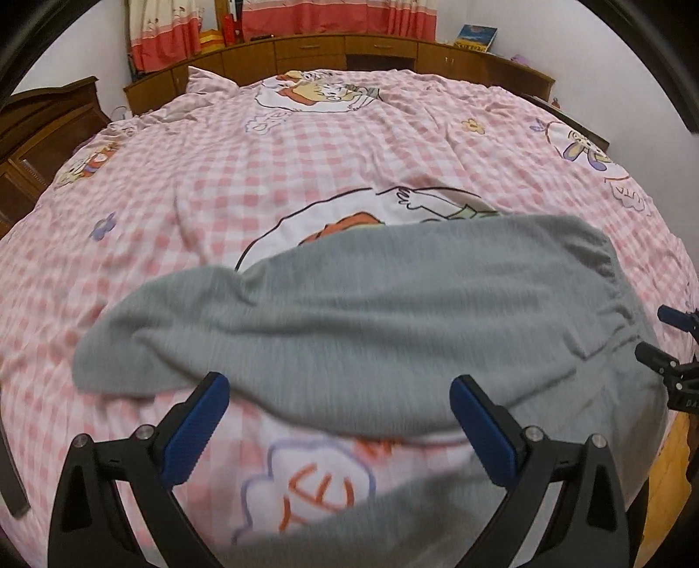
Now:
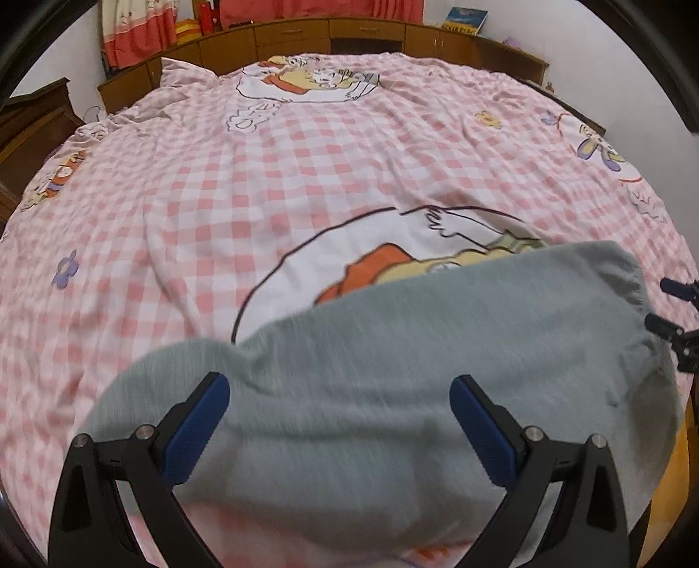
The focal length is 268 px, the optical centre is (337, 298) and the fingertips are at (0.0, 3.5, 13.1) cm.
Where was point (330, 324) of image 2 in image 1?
[307, 258]
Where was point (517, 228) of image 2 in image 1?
[476, 202]
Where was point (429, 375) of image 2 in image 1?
[377, 290]
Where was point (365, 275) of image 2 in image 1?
[340, 229]
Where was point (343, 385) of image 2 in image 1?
[311, 297]
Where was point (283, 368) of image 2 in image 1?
[269, 287]
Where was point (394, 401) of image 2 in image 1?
[348, 307]
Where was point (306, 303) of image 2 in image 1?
[293, 246]
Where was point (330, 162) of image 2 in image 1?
[325, 156]
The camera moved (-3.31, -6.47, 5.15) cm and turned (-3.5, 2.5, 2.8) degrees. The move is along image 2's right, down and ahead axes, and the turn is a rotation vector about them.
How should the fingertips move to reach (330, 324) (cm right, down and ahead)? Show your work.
Match in image 1: (307, 258)
Lens distortion: small
With the camera's turn undone = (307, 258) rotated by (3.5, -2.5, -2.8) degrees = (292, 243)
Shift in y = 243 - 324 = -81 px
Pixels from centre = 243 - 298 = -55 px
Depth = (focal length · move down - pixels from centre · move ahead) / shift = (268 · (-6.47) - (-55) · 5.15) / (-81) = (-1733.96 - (-283.25)) / (-81) = -1450.71 / (-81) = 17.9 cm
Right of the camera = (x - centre x) · depth / focal length = (330 - 337) · 17.9 / 268 = -0.5 cm
Down from the camera = (y - centre y) · depth / focal length = (324 - 298) · 17.9 / 268 = 1.7 cm
From the fingertips = (right, down, depth) - fingertips = (-0.5, 1.7, 17.9) - (0.0, 3.5, 13.1) = (-0.5, -1.8, 4.8) cm
Would the fingertips close on that exact spot? no
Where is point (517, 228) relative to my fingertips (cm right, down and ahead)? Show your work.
Match in image 1: (476, 202)
Lens distortion: too large to triangulate
Depth by eye ≈ 21.3 cm
Right of the camera ≈ 17.6 cm
Down from the camera ≈ -6.9 cm
From the fingertips = (right, down, depth) - fingertips = (17.6, -6.9, 21.3) - (0.0, 3.5, 13.1) = (17.6, -10.4, 8.2) cm
Would the fingertips close on that exact spot? no
